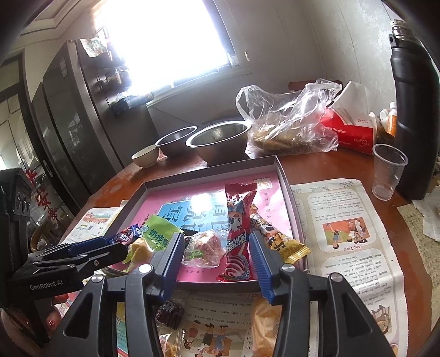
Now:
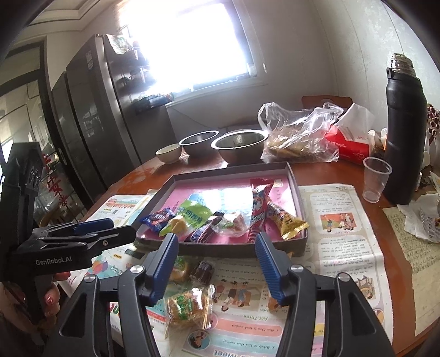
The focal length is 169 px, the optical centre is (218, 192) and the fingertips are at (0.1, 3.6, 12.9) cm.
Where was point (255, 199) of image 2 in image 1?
[231, 215]
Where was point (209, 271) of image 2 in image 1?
[176, 313]
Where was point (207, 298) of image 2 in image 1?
[174, 347]
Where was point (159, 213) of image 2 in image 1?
[124, 233]
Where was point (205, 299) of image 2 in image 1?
[171, 350]
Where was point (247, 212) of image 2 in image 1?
[225, 229]
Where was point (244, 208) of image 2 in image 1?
[222, 222]
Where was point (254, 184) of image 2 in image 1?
[230, 192]
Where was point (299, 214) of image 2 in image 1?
[295, 227]
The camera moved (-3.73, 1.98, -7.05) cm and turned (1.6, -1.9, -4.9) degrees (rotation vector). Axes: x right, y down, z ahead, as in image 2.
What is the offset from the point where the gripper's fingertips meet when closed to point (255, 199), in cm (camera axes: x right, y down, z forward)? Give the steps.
In image 1: (231, 215)
Lens distortion: small
Corrected for the turn = (231, 215) rotated by (-1.6, 1.9, 4.9) degrees = (234, 221)
Disparity in y = 221 − 199 = 22 px
Pixels from centre = 221 − 192 = 29 px
Depth = (focal length × move down − pixels from centre × move ahead) ÷ disparity = (169 × 1.98 − 29 × (-7.05)) ÷ 22 = (334.62 − (-204.45)) ÷ 22 = 539.07 ÷ 22 = 24.5 cm
Right of the camera ≈ 5.5 cm
Down from the camera ≈ 1.1 cm
From the fingertips = (right, down, depth) − fingertips = (5.5, 1.1, 24.5) − (0.1, 3.6, 12.9) = (5.4, -2.5, 11.6) cm
Would the fingertips close on that exact spot? no
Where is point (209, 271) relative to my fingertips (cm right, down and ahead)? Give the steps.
In image 1: (176, 313)
Lens distortion: too large to triangulate
Estimated depth ≈ 20.5 cm
Right of the camera ≈ -1.1 cm
Down from the camera ≈ 10.5 cm
From the fingertips = (right, down, depth) − fingertips = (-1.1, 10.5, 20.5) − (0.1, 3.6, 12.9) = (-1.2, 6.9, 7.6) cm
Would the fingertips close on that exact spot? no
